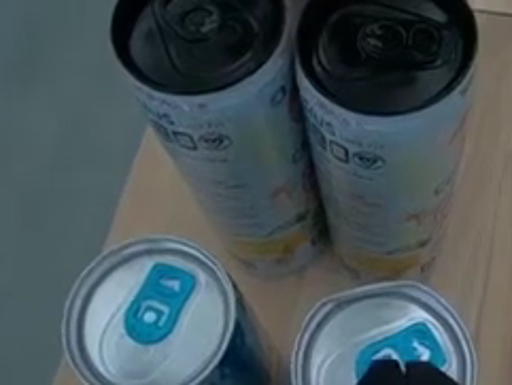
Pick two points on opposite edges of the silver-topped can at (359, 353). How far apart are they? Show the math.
Real span ≈ 5.1 cm
Opposite edges: (292, 373), (463, 324)
Span in pixels = √((463 − 292)² + (373 − 324)²) = 178 px
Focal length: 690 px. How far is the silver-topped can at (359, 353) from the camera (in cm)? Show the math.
Depth = focal length × real span ÷ span in pixels = 690 × 5.1 ÷ 178 = 19.8 cm
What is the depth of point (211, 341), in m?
0.199
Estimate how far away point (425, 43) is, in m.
0.205
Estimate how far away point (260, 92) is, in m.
0.210
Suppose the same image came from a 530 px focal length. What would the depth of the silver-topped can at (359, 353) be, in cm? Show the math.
Depth = focal length × real span ÷ span in pixels = 530 × 5.1 ÷ 178 = 15.2 cm
